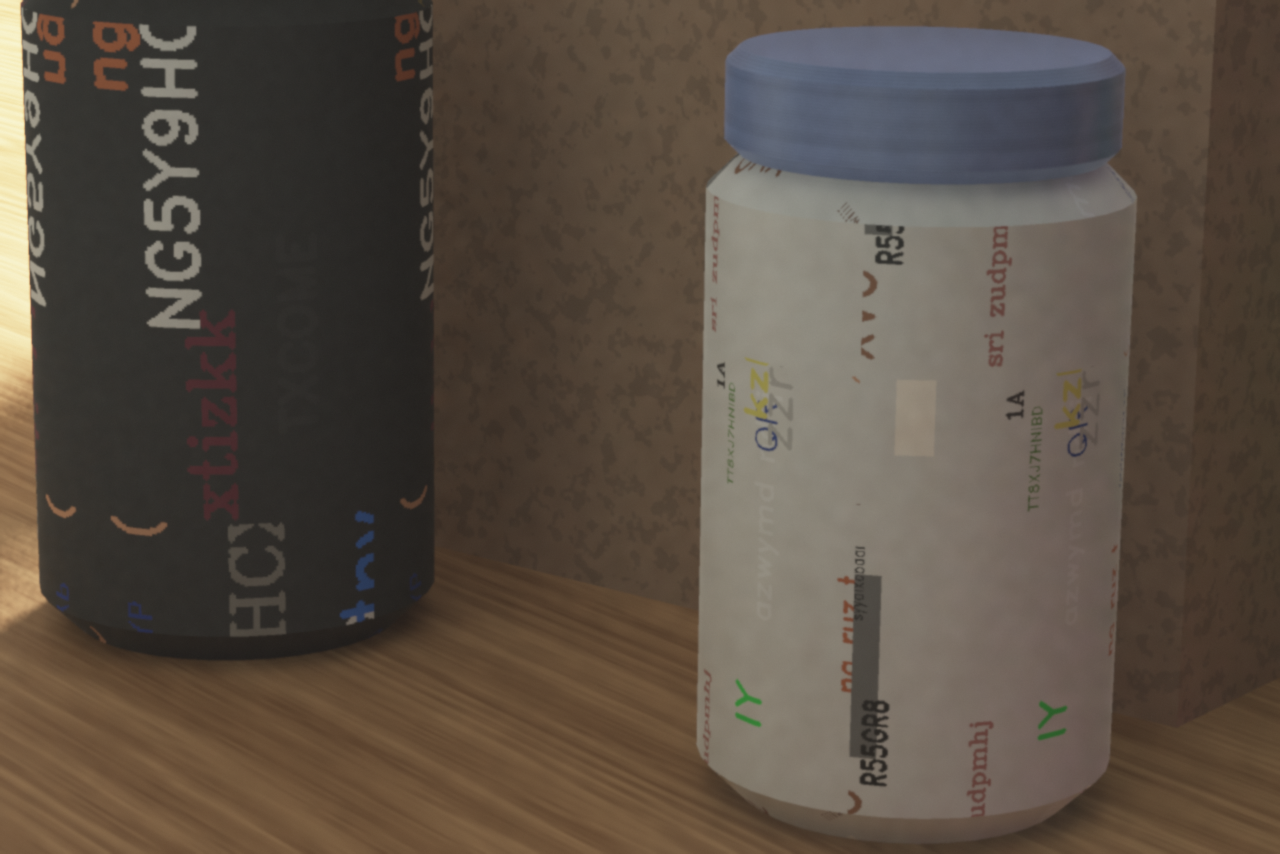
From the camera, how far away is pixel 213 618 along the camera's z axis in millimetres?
528

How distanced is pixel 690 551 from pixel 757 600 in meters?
0.111

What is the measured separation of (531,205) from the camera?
57.4cm

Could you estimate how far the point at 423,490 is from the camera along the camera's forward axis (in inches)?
21.59

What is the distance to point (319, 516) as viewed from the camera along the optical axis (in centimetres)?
52.8

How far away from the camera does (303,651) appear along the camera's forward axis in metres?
0.538

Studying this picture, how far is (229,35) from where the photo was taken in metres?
0.505

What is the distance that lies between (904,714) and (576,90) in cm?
15.9

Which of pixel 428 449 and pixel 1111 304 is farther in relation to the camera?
pixel 428 449

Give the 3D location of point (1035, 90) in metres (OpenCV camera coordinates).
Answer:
(0.053, -0.045, 0.432)

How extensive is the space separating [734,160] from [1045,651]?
0.082 m

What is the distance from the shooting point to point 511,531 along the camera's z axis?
59.1 centimetres

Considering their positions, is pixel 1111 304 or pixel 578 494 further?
pixel 578 494

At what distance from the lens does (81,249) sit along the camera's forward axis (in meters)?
0.521

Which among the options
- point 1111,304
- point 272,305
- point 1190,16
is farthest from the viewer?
point 272,305

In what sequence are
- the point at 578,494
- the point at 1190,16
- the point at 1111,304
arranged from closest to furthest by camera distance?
the point at 1111,304
the point at 1190,16
the point at 578,494

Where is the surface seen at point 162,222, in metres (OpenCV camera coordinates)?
(-0.075, -0.032, 0.513)

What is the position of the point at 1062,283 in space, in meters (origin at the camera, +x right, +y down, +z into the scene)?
(0.057, -0.019, 0.439)

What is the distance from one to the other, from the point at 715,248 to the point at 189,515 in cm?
11.5

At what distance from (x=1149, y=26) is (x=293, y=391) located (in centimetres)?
14.7

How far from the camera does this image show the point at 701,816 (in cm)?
46.8

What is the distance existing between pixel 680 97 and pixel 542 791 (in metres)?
0.132

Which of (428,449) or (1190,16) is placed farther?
(428,449)
